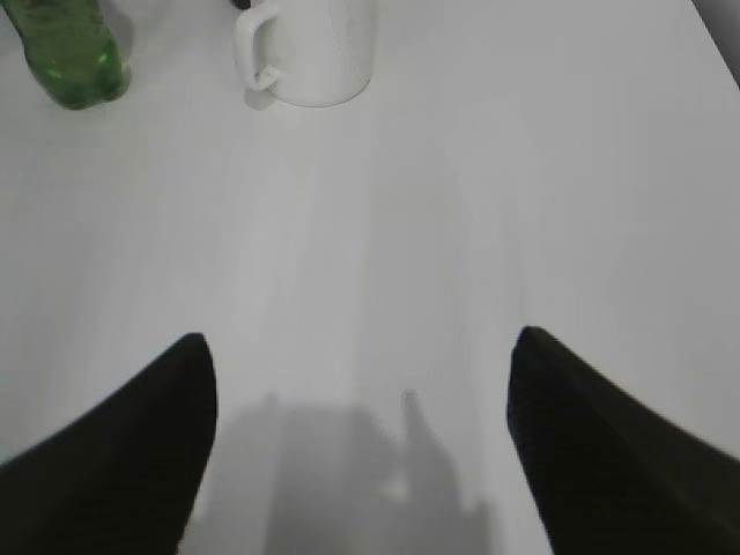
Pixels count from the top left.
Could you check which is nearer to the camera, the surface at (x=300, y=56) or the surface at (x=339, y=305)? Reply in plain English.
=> In the depth comparison of the surface at (x=300, y=56) and the surface at (x=339, y=305), the closer one is the surface at (x=339, y=305).
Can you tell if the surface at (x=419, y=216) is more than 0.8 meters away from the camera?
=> no
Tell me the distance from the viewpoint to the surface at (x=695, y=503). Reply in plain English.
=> The surface at (x=695, y=503) has a depth from the camera of 0.065 meters.
